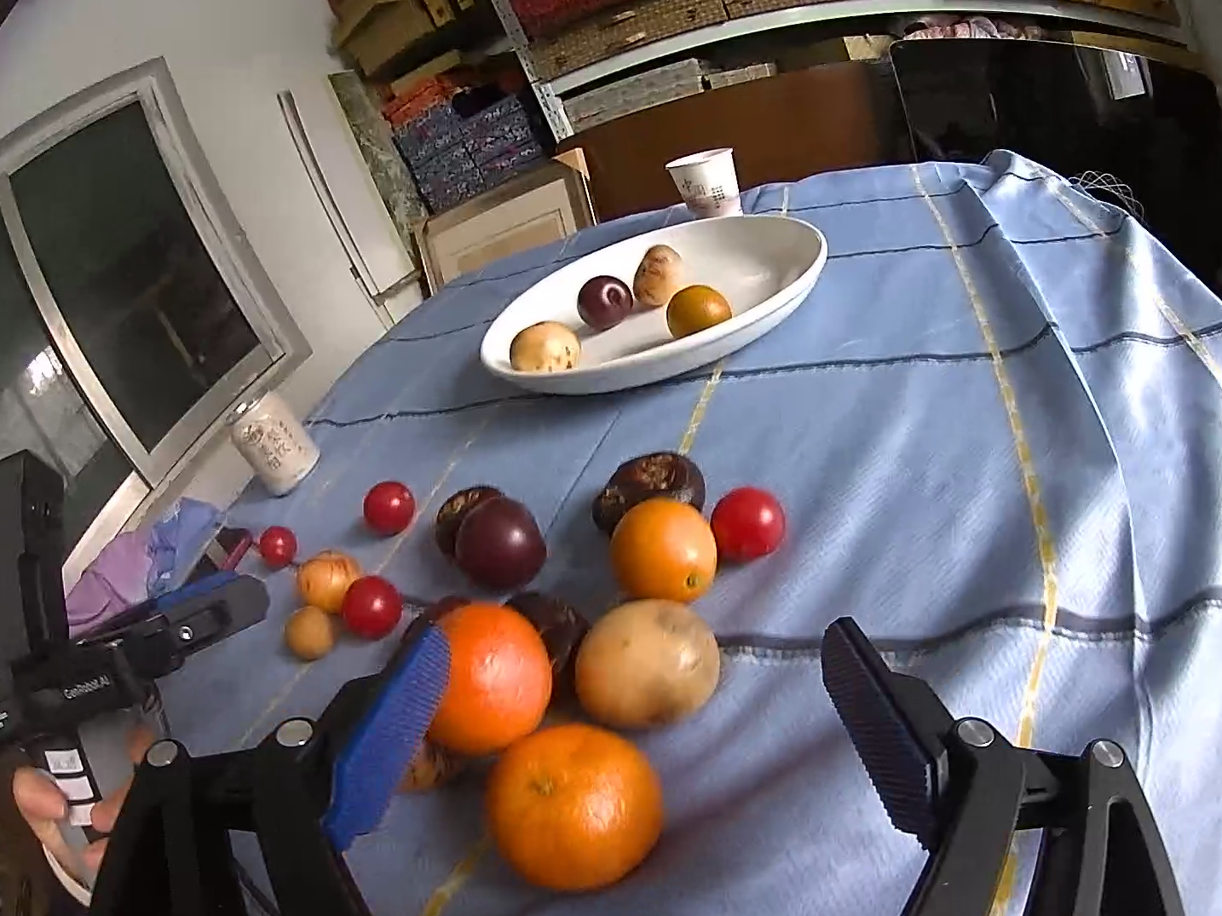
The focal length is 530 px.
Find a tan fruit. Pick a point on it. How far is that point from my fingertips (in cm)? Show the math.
Where the fingertips would meet: pixel (643, 629), depth ≈ 12.9 cm
Tan fruit: pixel (648, 662), depth ≈ 14.2 cm
Forward = object depth − fingertip depth = 14.2 − 12.9 = 1.3 cm
Right of the fingertips ≈ 0.2 cm
Down from the fingertips ≈ 1.4 cm
Distance = √(forward² + right² + down²) = √(1.3² + 0.2² + 1.4²) = 1.9 cm
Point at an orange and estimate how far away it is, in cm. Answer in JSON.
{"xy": [573, 803], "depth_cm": 10.6}
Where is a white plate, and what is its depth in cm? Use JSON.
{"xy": [636, 378], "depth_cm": 27.8}
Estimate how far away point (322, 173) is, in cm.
119.5
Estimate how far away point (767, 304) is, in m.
0.256
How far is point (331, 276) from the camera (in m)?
1.311
